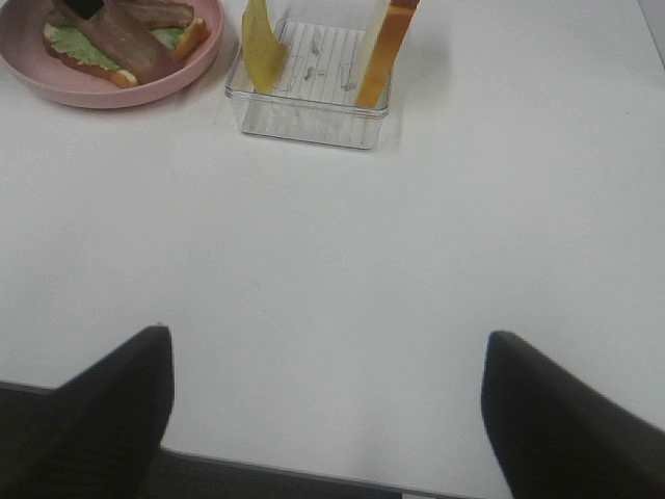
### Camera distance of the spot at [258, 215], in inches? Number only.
15.8

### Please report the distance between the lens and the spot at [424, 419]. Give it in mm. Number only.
320

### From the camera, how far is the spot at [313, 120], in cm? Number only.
42.8

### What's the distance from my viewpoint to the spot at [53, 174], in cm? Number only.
41.5

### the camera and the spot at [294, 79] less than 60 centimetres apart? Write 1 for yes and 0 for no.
1

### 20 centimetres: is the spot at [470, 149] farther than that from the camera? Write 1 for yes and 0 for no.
1

